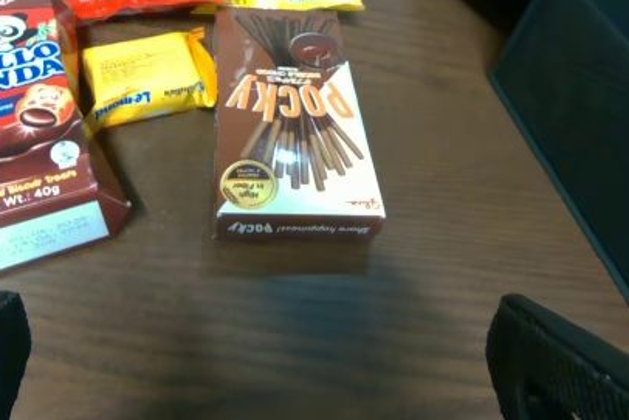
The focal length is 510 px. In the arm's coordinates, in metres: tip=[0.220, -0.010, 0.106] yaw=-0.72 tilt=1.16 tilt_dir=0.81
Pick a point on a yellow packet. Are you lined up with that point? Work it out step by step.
Yellow packet: at (149, 73)
Going straight down, the gripper lands: below the picture
Error right in the picture ≈ -0.046 m
Error up in the picture ≈ 0.162 m
Picture right, in the arm's axes = (cos(yaw), sin(yaw)) = (cos(-0.72), sin(-0.72)) = (0.752, -0.659)
Picture up, in the arm's axes = (-sin(yaw), cos(yaw)) = (0.659, 0.752)
Move = error right × picture right + error up × picture up = -0.046 × (0.752, -0.659) + 0.162 × (0.659, 0.752) = (0.072, 0.152) m
Target = tip + move = (0.220, -0.010) + (0.072, 0.152) = (0.292, 0.142) m
Distance to move = √(0.072² + 0.152²) = 0.168 m
Lined up (within 0.02 m)? 0.168 ≥ 0.02, so no
